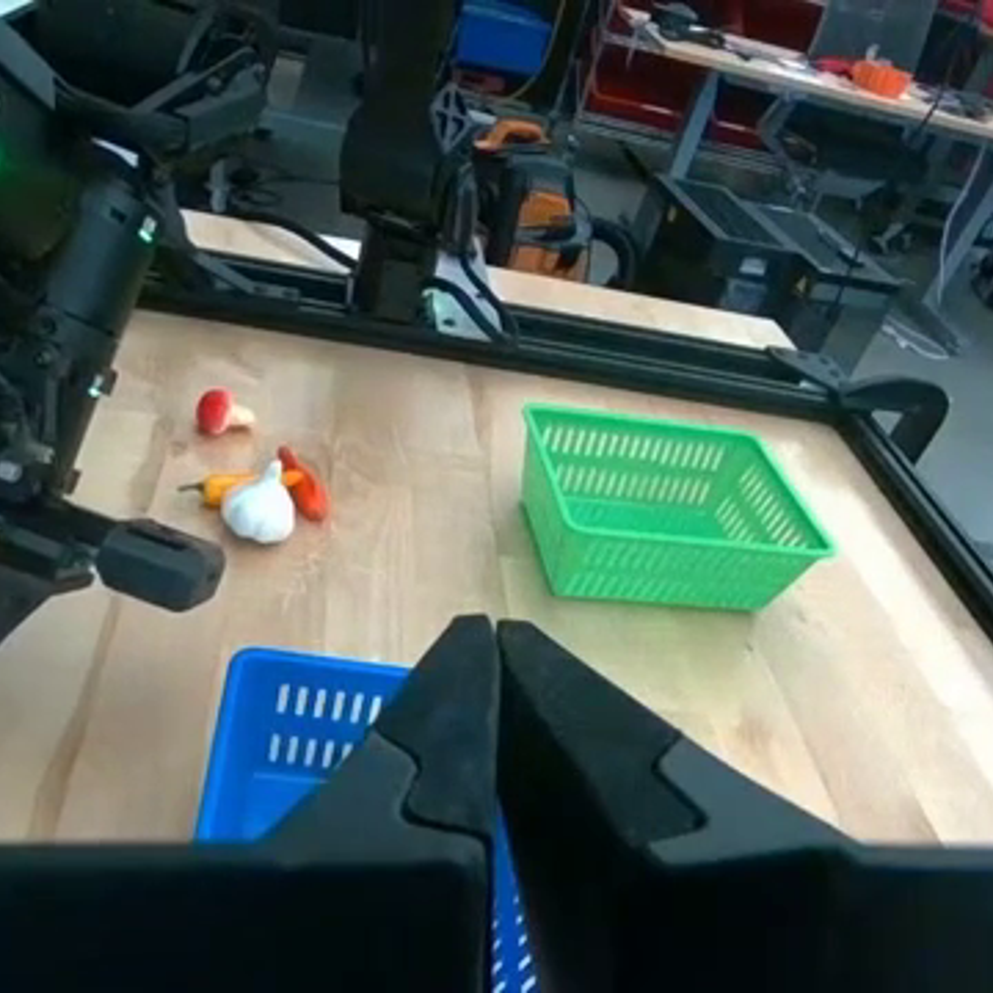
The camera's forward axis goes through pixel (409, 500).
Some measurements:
<question>Along the camera's axes (x forward, y right, z up), how many cm is the garlic bulb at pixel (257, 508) from the gripper's fingertips in x, in y, and in z? Make each value positive if it lies on that axis's positive side of the fingertips.</question>
<answer>33.7, -8.7, 1.6</answer>
<question>Report the 3D vector pointing from the gripper's fingertips to the small red-capped mushroom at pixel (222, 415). Axes: x forward, y right, z up. Units: cm.</question>
<answer>40.1, -11.8, 6.9</answer>
